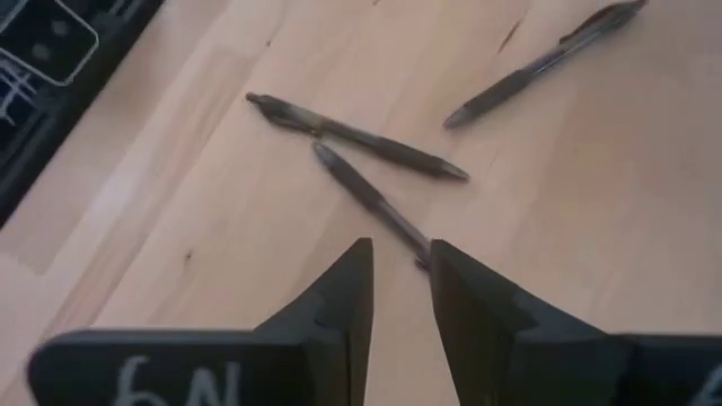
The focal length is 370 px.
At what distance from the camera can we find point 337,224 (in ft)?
0.679

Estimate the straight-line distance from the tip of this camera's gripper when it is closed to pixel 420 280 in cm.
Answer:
9.2

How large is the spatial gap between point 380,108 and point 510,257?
113mm

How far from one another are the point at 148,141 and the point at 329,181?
0.123 meters

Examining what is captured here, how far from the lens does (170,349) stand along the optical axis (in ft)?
0.113

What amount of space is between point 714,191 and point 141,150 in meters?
0.331

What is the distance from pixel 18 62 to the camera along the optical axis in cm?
20.8

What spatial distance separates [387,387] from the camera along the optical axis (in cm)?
18.4

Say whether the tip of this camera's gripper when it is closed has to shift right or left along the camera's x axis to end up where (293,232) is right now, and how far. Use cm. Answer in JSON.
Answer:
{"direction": "left", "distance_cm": 4.8}

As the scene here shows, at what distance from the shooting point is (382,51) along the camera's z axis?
9.13 inches

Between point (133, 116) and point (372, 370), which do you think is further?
point (133, 116)

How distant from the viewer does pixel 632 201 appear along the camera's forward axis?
0.195 m

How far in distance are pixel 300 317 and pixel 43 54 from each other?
261 millimetres

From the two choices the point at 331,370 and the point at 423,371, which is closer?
the point at 331,370

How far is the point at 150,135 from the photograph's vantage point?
0.234m

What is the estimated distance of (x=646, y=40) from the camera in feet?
0.708

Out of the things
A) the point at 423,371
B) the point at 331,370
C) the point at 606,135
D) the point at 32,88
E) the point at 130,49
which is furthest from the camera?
the point at 130,49

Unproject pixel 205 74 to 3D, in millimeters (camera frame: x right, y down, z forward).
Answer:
(-102, -84, 241)

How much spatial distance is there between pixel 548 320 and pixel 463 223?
14.1 centimetres

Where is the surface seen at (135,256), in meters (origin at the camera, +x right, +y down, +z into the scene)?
(-0.132, 0.033, 0.214)

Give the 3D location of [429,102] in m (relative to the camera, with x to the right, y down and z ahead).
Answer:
(0.042, -0.060, 0.220)

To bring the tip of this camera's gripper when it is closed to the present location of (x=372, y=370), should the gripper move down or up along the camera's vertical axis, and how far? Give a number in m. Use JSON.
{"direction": "down", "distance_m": 0.068}

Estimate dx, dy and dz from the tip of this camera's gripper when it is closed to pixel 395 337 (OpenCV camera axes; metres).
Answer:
(0.008, 0.052, 0.080)

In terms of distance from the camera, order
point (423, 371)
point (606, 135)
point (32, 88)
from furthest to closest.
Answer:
point (32, 88) > point (606, 135) > point (423, 371)

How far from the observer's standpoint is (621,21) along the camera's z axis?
0.218 metres

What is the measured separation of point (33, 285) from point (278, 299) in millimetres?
151

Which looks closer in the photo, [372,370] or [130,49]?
[372,370]
